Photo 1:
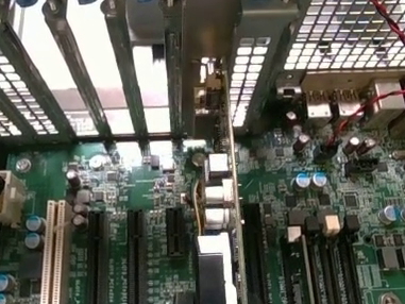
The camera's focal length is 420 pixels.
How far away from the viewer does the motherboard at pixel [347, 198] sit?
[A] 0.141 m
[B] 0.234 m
B
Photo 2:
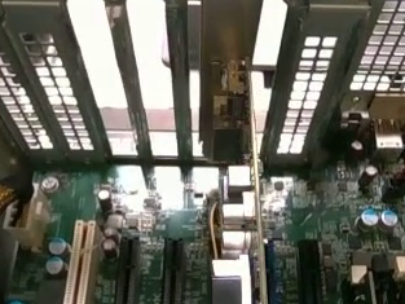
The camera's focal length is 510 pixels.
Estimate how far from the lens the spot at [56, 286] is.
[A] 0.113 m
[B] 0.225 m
B
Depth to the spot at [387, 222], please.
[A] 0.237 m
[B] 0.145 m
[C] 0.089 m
A
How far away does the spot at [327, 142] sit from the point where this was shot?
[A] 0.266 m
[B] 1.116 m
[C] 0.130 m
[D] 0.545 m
A
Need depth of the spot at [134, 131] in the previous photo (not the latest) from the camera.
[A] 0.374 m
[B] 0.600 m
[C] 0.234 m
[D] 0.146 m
C
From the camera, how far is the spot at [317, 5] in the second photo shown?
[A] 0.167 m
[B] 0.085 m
A
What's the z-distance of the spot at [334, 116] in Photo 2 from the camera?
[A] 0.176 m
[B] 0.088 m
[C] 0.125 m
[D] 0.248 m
D
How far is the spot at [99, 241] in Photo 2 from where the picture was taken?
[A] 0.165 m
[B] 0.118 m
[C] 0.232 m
C
